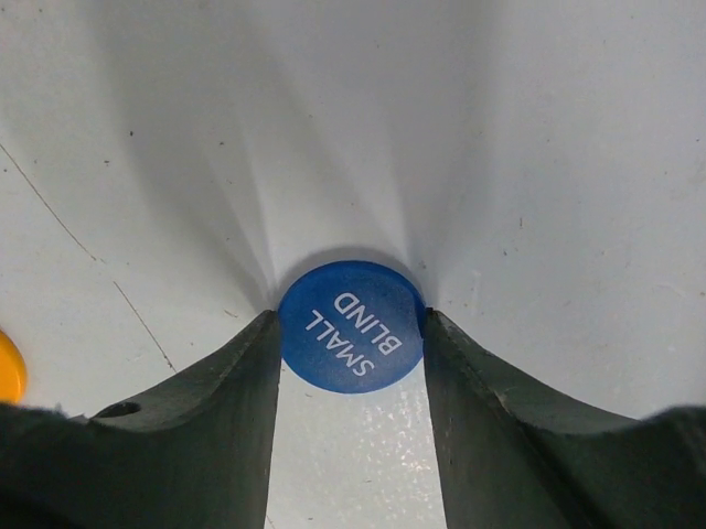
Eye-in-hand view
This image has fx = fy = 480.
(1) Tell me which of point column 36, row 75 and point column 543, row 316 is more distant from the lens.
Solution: point column 543, row 316
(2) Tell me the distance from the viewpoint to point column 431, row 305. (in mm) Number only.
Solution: 150
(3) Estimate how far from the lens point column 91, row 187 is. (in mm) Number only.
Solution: 131
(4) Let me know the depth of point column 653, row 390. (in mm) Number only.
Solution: 167
